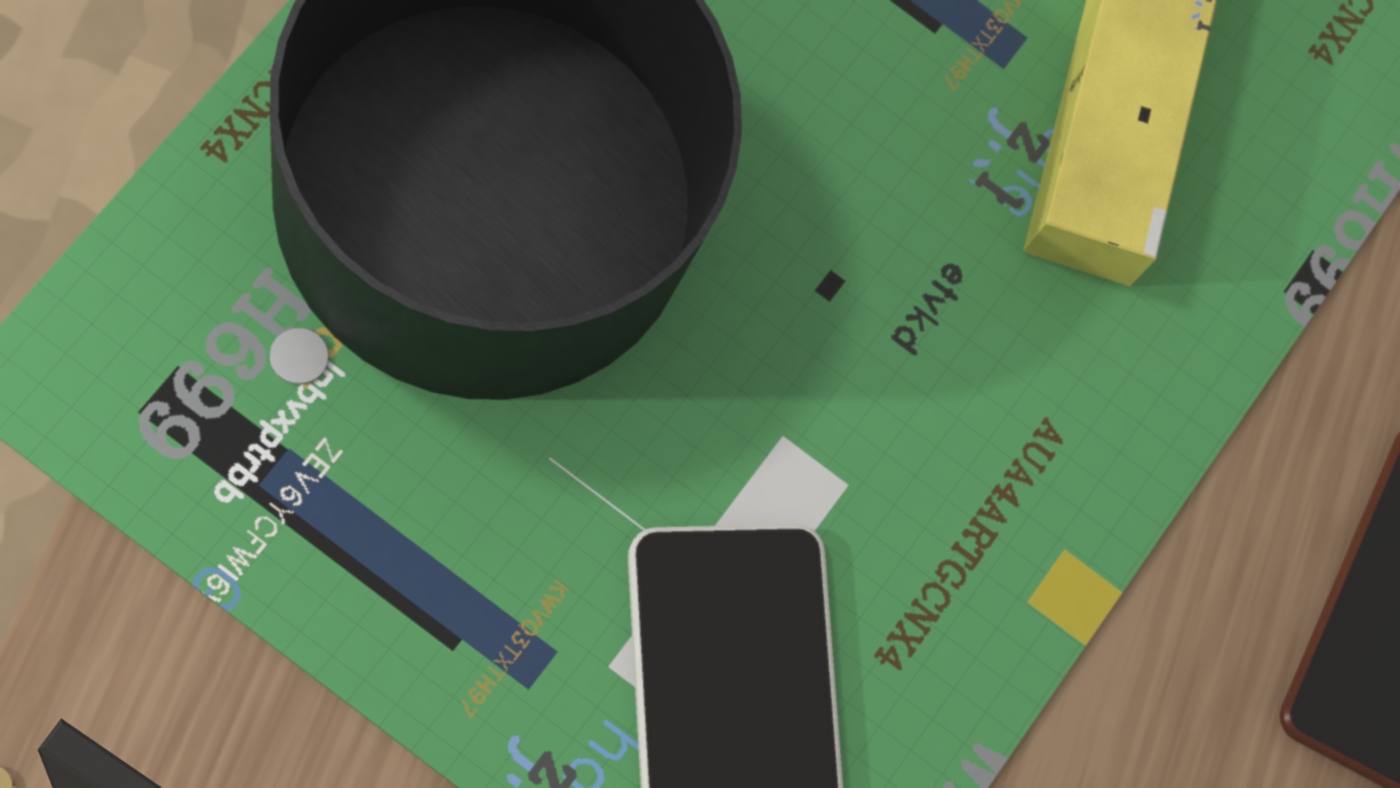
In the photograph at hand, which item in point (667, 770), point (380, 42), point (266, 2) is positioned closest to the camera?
point (667, 770)

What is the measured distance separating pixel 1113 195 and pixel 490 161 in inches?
9.63

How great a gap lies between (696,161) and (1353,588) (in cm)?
30.7

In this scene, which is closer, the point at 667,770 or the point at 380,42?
the point at 667,770

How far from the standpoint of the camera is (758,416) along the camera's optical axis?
1.084m

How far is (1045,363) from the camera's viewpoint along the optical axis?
3.642 ft

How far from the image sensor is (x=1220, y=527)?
1105 millimetres

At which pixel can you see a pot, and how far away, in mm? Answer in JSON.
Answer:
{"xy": [497, 178], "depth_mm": 1090}

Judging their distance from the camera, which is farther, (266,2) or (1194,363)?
(266,2)

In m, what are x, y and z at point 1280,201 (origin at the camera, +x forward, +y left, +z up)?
(1.147, -0.238, 0.079)

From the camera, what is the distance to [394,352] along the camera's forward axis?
103.3 centimetres

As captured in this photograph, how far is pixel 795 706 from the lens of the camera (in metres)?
1.045

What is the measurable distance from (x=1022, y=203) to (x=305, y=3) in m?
0.306

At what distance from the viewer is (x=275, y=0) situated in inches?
72.61

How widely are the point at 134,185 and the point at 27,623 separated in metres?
0.174

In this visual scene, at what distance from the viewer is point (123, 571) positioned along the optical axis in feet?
3.380

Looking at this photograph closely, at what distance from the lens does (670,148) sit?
1106 mm

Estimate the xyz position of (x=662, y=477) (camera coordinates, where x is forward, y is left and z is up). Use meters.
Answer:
(1.071, 0.014, -0.032)
